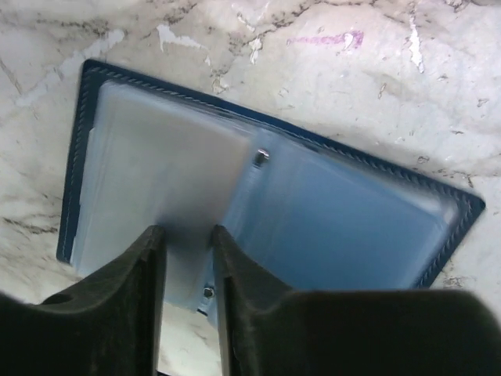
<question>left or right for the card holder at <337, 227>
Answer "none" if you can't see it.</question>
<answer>Right</answer>
